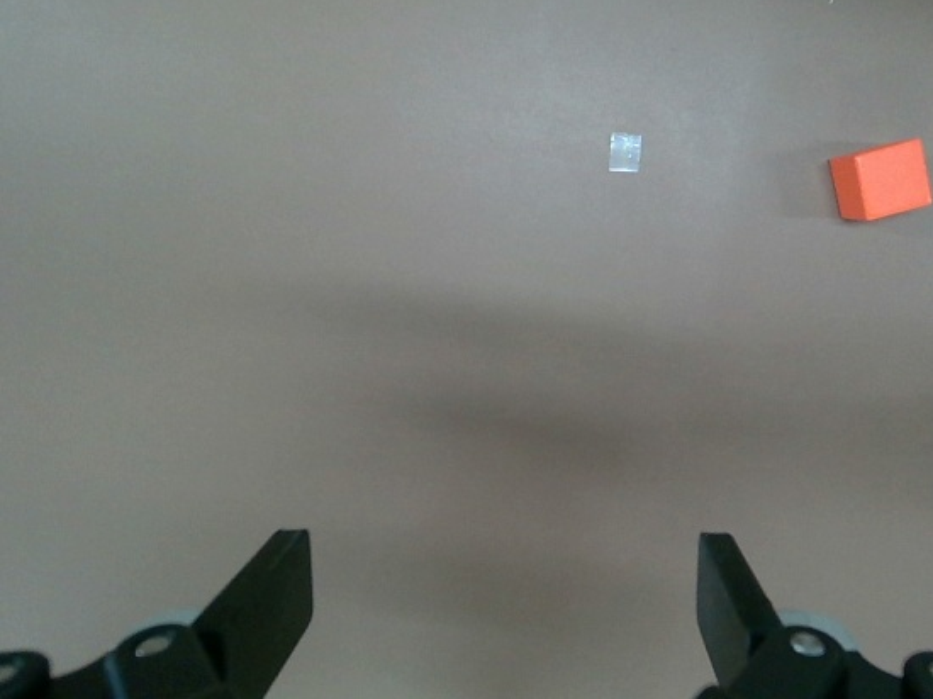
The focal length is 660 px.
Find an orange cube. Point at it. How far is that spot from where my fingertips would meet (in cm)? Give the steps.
Where the fingertips would meet: pixel (506, 547), depth ≈ 16.4 cm
Orange cube: pixel (879, 182), depth ≈ 48.1 cm
Ahead = object depth - fingertip depth = 48.1 - 16.4 = 31.7 cm
Right of the fingertips ≈ 25.4 cm
Down from the fingertips ≈ -14.8 cm
Distance = √(ahead² + right² + down²) = √(31.7² + 25.4² + (-14.8)²) = 43.2 cm
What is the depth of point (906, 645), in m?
0.58
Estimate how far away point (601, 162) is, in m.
0.53
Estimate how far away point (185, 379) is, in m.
0.57
